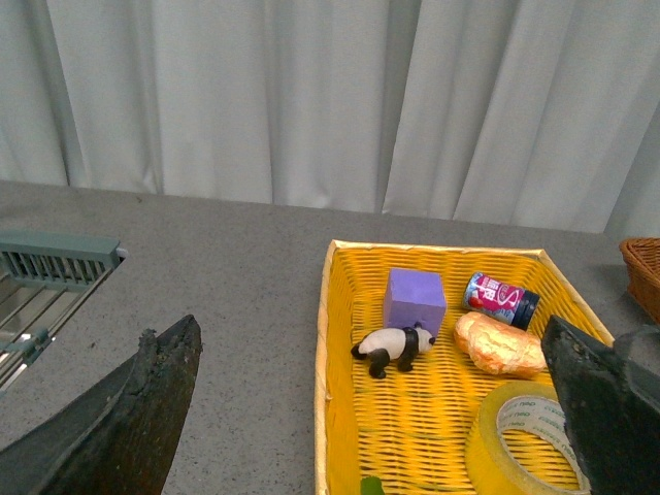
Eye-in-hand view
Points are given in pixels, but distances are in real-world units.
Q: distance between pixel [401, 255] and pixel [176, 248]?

0.334 metres

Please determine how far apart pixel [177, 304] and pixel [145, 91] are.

0.383 metres

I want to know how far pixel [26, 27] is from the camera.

0.626 metres

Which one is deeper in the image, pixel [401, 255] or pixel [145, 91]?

pixel [145, 91]

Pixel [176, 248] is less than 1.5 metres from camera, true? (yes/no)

yes

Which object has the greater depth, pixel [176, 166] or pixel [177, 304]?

pixel [176, 166]

